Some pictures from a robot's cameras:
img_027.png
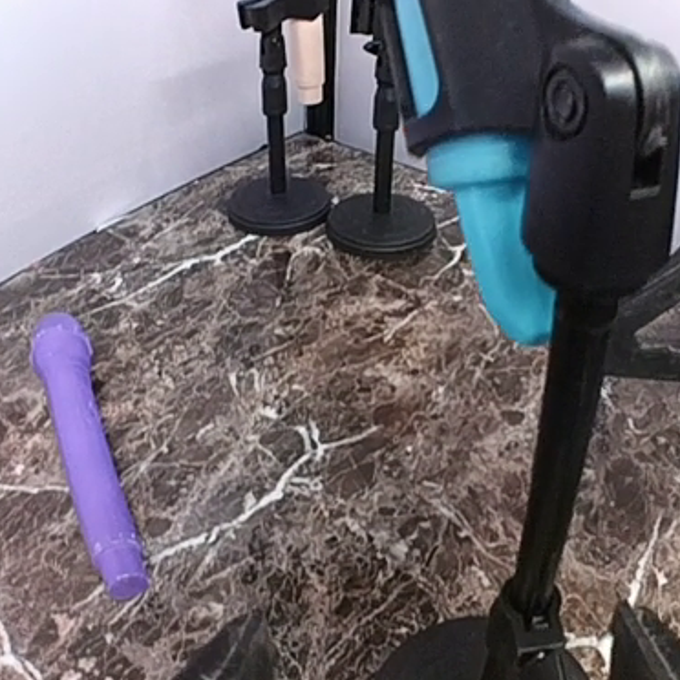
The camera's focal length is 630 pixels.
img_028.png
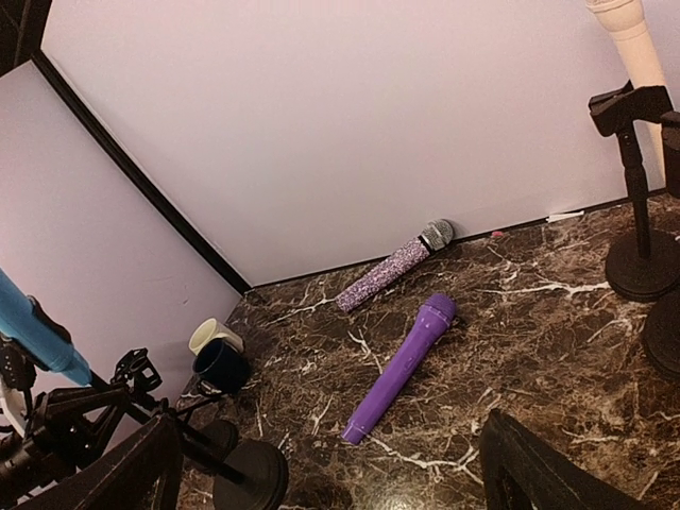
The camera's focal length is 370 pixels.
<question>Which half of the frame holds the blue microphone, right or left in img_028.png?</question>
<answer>left</answer>
